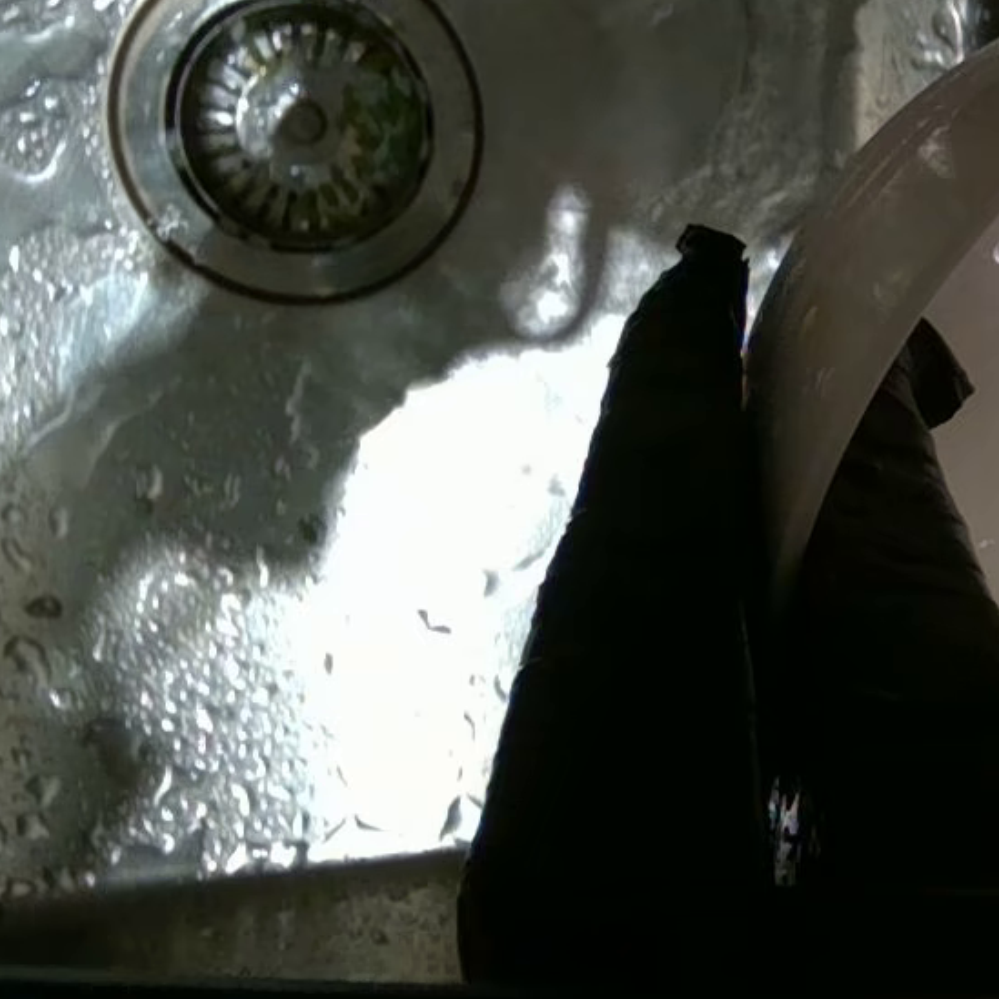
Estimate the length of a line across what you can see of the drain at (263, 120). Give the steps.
Actual span ≈ 12.3 cm
Edges: (110, 120), (477, 120)
Apparent span = 477 - 110 = 367 px
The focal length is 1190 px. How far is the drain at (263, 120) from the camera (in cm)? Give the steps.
Distance from the camera = focal length * actual span / apparent span = 1190 * 12.3 / 367 = 39.9 cm
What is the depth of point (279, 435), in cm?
42.5
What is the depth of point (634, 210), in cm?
43.3
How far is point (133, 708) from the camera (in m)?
0.426
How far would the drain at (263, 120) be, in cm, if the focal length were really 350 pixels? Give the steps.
Distance from the camera = focal length * actual span / apparent span = 350 * 12.3 / 367 = 11.7 cm
